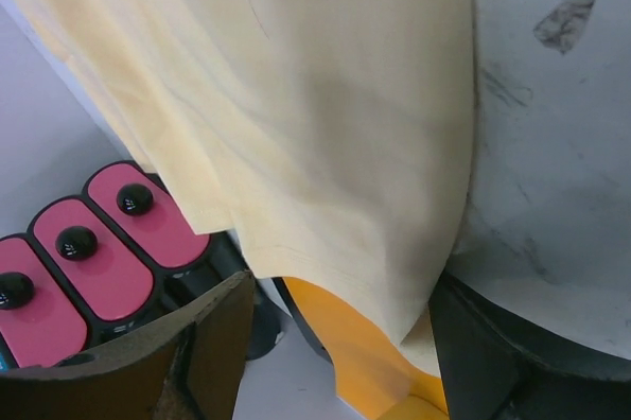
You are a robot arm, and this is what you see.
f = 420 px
Q: Distance between end-effector fingertips and the yellow cloth @ (295,102)? A rough figure will do.
A: roughly 0.06m
